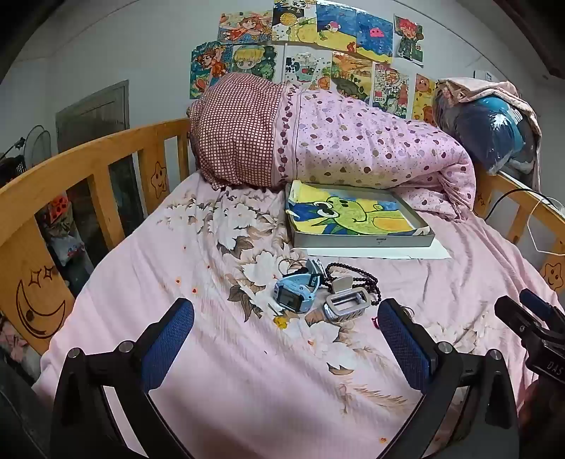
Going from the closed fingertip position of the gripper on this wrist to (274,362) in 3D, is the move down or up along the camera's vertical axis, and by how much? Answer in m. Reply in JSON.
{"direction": "down", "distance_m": 0.105}

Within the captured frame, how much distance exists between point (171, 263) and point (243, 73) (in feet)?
2.362

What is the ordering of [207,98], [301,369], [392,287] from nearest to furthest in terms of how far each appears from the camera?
[301,369] → [392,287] → [207,98]

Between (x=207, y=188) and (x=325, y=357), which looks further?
(x=207, y=188)

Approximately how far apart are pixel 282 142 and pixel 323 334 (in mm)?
473

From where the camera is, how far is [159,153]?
1.574ft

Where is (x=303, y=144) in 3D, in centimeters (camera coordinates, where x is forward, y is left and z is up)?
(52.4, -5.3, 24.1)

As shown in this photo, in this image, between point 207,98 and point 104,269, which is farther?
point 207,98

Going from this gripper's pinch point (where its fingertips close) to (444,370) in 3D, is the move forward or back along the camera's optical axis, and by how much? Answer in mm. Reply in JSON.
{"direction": "back", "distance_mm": 82}

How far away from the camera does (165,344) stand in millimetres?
75

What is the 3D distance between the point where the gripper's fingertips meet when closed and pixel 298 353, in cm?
14.1

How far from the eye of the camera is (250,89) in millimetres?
566

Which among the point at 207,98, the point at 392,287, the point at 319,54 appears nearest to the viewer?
the point at 392,287

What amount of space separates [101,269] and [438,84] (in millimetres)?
1296

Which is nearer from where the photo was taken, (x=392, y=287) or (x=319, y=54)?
(x=392, y=287)

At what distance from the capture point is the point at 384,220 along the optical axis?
0.531 m

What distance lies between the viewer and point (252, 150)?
1.775 feet

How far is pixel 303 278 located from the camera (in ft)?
1.078

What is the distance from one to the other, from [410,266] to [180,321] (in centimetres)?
42.0

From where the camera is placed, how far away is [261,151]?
1.771 feet

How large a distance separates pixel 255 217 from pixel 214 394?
15.41 inches

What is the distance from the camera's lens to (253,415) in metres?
0.159

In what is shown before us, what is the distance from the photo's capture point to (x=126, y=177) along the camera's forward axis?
1.231m

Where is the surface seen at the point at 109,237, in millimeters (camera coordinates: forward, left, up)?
(311, 327, 2)

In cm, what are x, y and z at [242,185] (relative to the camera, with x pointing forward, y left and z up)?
(65.7, 12.8, 16.3)

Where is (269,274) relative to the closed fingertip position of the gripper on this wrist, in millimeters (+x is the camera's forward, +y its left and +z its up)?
(213, 22, -24)

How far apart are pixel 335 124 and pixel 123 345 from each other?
2.112 ft
